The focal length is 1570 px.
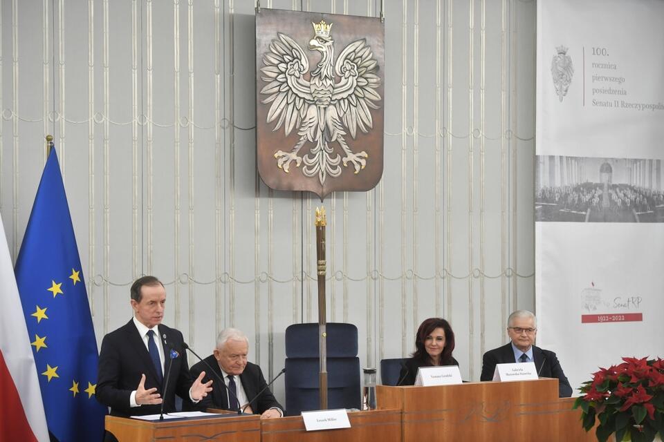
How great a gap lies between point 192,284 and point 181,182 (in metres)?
0.68

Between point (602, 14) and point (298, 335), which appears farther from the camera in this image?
point (602, 14)

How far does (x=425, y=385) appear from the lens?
7.64 meters

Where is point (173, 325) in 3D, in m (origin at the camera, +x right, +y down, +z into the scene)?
(-1.04, 0.69, 10.30)

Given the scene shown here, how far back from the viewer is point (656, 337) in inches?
492

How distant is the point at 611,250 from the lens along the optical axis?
40.3 ft

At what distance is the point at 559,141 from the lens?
12.1 m

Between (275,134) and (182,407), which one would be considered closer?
(182,407)

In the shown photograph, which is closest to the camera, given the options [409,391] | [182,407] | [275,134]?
[409,391]

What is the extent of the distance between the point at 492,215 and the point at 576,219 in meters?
0.71

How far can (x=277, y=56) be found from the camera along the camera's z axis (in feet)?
34.9

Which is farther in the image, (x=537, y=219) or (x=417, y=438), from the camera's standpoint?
(x=537, y=219)

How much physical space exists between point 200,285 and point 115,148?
1092mm

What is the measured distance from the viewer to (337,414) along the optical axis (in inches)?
283

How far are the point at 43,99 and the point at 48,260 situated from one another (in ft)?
3.78

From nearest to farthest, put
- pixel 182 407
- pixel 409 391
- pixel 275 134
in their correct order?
pixel 409 391 < pixel 182 407 < pixel 275 134

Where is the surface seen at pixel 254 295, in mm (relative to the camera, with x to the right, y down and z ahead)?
(-530, 507, 10663)

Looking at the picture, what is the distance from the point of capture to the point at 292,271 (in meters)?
10.8

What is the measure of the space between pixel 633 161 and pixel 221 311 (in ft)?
12.8

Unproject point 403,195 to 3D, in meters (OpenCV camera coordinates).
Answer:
(0.52, -0.19, 11.43)

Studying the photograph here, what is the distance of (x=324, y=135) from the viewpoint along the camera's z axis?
10.9 m

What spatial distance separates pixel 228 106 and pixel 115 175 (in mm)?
991

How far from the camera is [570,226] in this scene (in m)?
12.1
